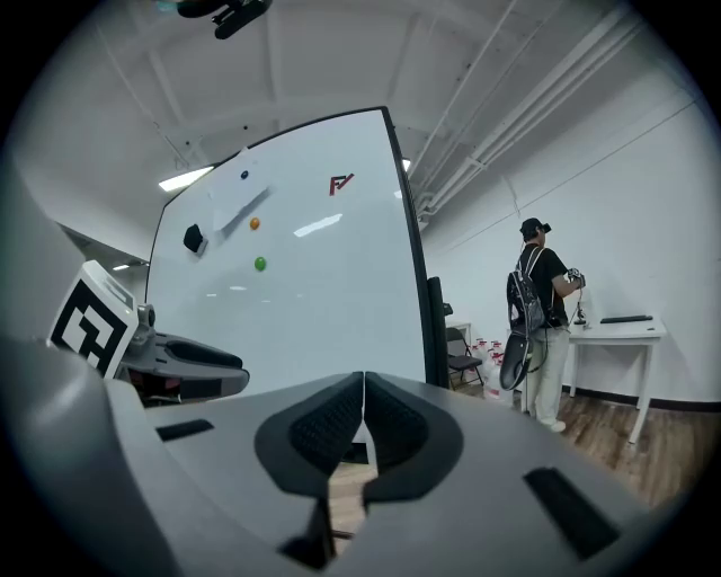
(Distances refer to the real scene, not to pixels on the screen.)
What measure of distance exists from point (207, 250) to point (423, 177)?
11.044ft

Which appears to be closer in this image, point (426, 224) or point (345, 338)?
point (345, 338)

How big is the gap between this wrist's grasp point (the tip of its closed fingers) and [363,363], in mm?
209

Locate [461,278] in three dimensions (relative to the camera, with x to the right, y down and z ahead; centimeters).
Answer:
(178.0, -16.1, 284.6)

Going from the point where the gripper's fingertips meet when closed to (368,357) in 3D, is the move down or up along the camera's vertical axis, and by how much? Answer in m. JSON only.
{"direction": "down", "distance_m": 0.075}

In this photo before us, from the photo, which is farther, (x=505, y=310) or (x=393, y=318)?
(x=505, y=310)

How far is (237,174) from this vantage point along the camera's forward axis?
437 mm

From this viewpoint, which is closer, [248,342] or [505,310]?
[248,342]

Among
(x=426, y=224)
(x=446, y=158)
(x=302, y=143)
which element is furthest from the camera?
(x=426, y=224)

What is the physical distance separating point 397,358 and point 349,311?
122 millimetres

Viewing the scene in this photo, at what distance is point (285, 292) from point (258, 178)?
0.372m

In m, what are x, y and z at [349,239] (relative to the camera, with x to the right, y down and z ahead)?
(-0.027, -0.098, 0.336)

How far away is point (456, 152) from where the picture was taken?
6.821ft

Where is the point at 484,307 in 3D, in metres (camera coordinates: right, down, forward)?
(1.893, 0.301, 2.318)

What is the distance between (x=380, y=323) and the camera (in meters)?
0.303

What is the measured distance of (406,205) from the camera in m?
0.329

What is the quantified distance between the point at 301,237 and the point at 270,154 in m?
0.359

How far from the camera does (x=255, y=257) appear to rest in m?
0.367

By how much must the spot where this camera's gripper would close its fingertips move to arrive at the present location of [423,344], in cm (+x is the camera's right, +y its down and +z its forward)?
(11.3, 4.8, 17.9)

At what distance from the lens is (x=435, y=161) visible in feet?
7.732

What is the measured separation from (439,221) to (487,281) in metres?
1.693

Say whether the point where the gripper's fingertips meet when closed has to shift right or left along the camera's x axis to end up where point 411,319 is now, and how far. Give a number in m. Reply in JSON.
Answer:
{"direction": "right", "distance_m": 0.094}

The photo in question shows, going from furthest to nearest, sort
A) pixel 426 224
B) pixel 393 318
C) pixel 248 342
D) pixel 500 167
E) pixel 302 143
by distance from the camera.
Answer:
pixel 426 224, pixel 500 167, pixel 302 143, pixel 248 342, pixel 393 318

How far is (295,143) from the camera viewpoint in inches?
16.28

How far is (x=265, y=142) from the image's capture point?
0.445 metres

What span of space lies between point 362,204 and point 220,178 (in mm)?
584

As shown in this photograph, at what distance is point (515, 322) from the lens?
109.1 centimetres
